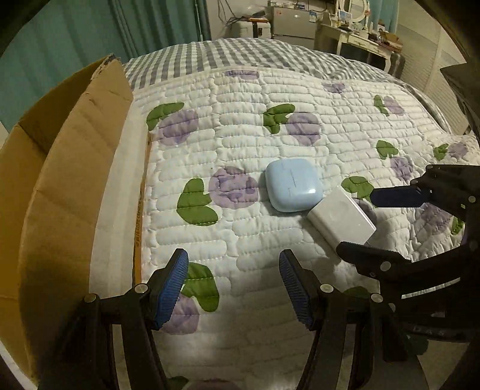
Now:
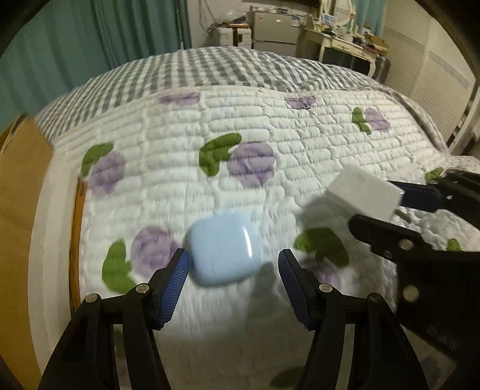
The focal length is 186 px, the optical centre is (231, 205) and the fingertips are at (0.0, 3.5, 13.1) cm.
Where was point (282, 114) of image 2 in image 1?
[322, 95]
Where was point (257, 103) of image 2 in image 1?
[303, 84]
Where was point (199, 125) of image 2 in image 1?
[261, 95]
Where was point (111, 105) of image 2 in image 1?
[170, 76]
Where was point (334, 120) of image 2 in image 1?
[360, 103]
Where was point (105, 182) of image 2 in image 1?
[176, 134]
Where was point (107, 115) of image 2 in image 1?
[171, 82]
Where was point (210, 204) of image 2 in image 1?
[277, 153]
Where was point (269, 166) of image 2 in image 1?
[316, 131]
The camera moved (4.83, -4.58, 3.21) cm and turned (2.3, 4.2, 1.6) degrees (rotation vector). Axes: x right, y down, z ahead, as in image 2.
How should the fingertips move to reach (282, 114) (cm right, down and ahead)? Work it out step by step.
Match in image 1: (322, 95)
Lens distortion: too large to triangulate
Depth ≈ 18.1 cm
Right of the camera ≈ 5.6 cm
Down from the camera ≈ -10.0 cm
From the fingertips = (right, down, depth) - fingertips = (5.6, -10.0, 18.1) - (0.0, 3.5, 13.1) = (5.6, -13.5, 5.0) cm
If I closed now, would that point be between the fingertips? no
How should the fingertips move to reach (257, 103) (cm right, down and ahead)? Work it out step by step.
Match in image 1: (303, 84)
Lens distortion: too large to triangulate
Depth ≈ 17.6 cm
Right of the camera ≈ 2.8 cm
Down from the camera ≈ -11.0 cm
From the fingertips = (right, down, depth) - fingertips = (2.8, -11.0, 17.6) - (0.0, 3.5, 13.1) = (2.8, -14.5, 4.5) cm
If I closed now, would that point be between the fingertips? no
